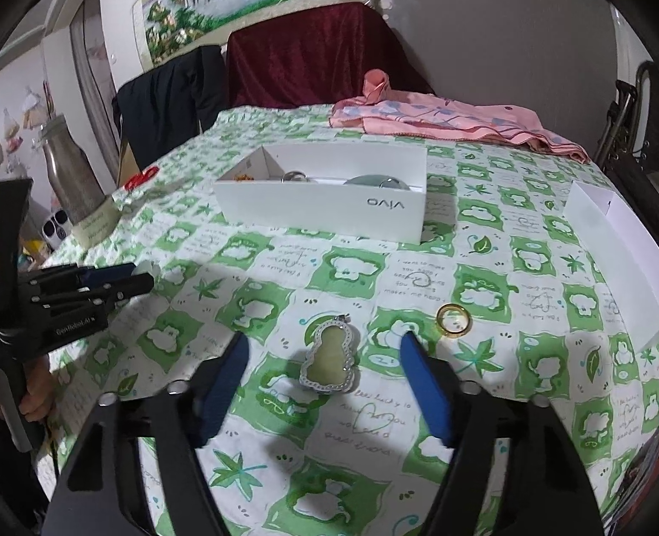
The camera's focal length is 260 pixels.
Between the surface at (x=153, y=124) and the surface at (x=112, y=272), the nearer to the camera turns out to be the surface at (x=112, y=272).
Measured point to point, the surface at (x=153, y=124) and the surface at (x=432, y=416) are 1109 mm apart.
The surface at (x=432, y=416) is at a depth of 71 mm.
From the lens, the surface at (x=416, y=149) is about 223 mm away.
The camera is separated from the surface at (x=103, y=260) by 234 mm.
Along the camera's viewing axis, the surface at (x=373, y=92) is 482 mm out.
distance from the surface at (x=373, y=92) to the surface at (x=416, y=149) is roughly 379 mm
